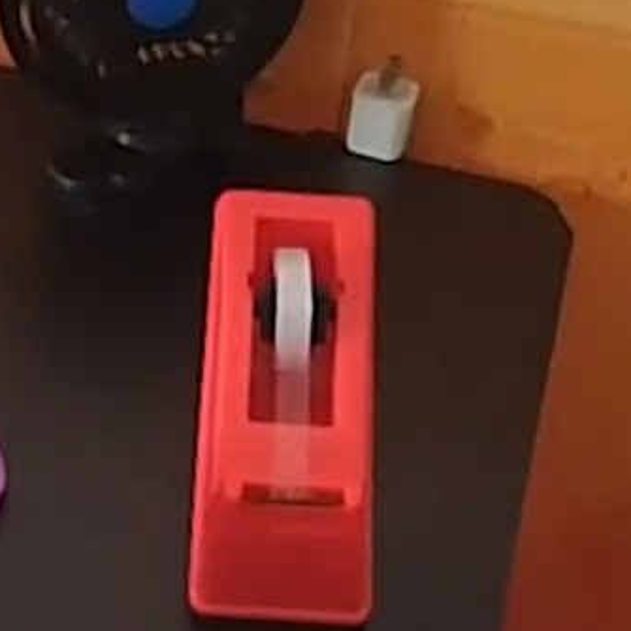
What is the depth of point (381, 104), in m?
0.627
